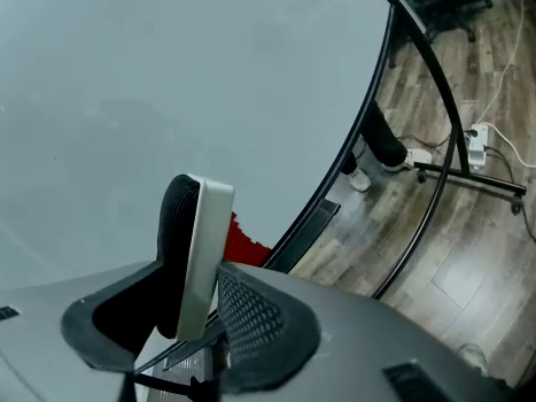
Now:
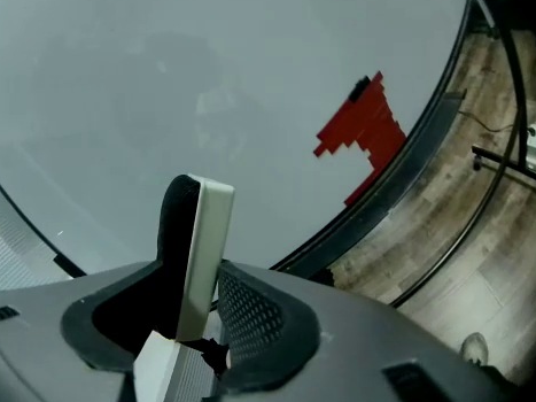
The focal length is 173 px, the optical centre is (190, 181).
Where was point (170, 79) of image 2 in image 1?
[81, 239]
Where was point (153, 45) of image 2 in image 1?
[65, 216]
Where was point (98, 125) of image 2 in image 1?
[47, 259]
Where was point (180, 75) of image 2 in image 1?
[86, 237]
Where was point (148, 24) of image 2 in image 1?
[59, 201]
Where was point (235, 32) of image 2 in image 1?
[112, 209]
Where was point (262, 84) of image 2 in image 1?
[136, 241]
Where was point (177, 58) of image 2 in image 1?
[81, 226]
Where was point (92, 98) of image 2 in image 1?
[39, 242]
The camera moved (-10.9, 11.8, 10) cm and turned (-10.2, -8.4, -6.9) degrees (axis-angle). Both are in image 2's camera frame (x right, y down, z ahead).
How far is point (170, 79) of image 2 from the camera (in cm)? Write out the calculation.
Match in image 1: (81, 239)
Lens distortion: too large to triangulate
Estimated depth ≈ 14.7 cm
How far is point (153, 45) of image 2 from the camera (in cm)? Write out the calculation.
Match in image 1: (65, 216)
Lens distortion: too large to triangulate
Estimated depth ≈ 13.7 cm
